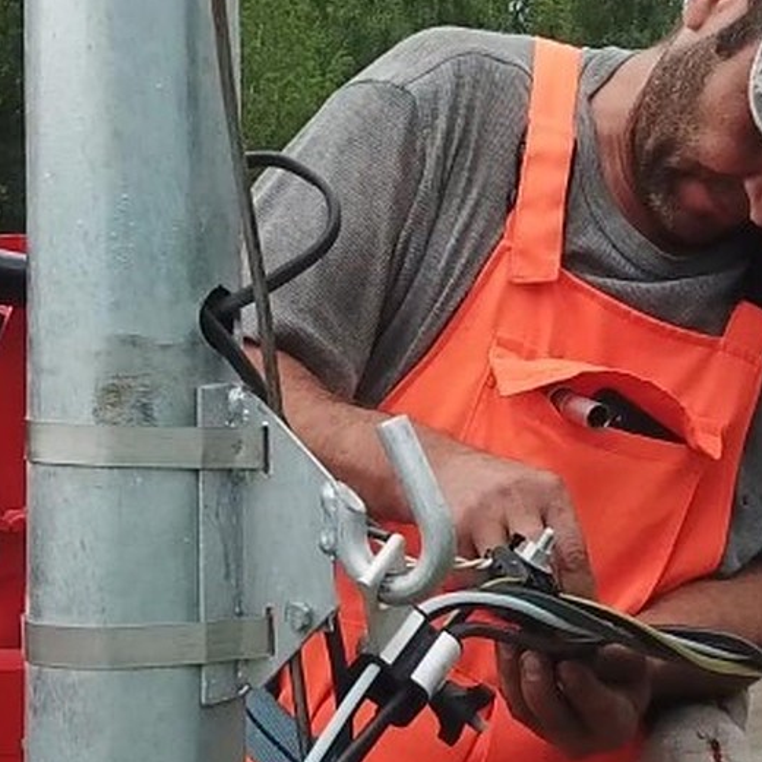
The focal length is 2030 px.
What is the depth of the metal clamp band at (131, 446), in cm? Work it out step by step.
Edge pixels: (27, 446), (265, 448)
Physical size ≈ 13.8 cm
Apparent size = sqrt((265 - 27)^2 + (448 - 446)^2) = 238 px
Depth = focal length * physical size / apparent size = 2030 * 13.8 / 238 = 117.7 cm
